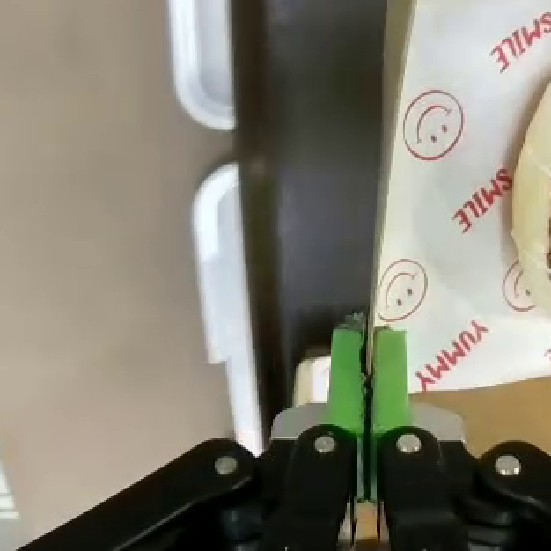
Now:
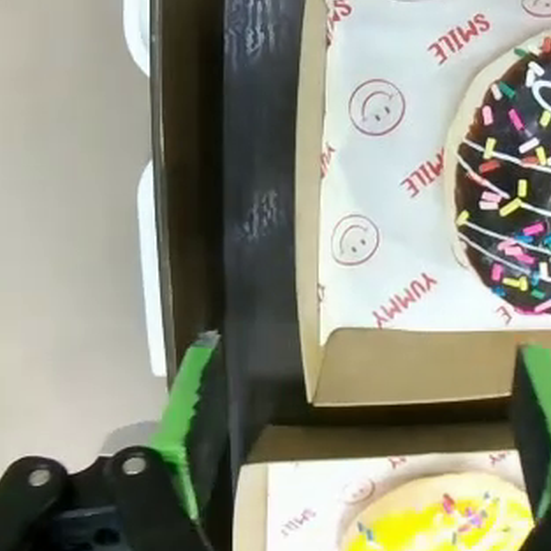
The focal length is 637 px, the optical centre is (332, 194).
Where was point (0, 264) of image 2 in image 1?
[76, 287]
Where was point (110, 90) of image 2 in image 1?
[164, 134]
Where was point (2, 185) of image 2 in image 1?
[77, 220]
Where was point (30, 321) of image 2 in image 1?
[104, 333]
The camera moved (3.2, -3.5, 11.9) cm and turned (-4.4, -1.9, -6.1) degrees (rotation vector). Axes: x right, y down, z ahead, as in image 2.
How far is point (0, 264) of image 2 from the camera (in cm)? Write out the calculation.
Match in image 1: (76, 287)
Lens distortion: too large to triangulate
Depth: about 43.9 cm
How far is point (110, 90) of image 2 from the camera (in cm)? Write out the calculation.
Match in image 1: (164, 134)
Lens distortion: too large to triangulate
Depth: about 40.6 cm
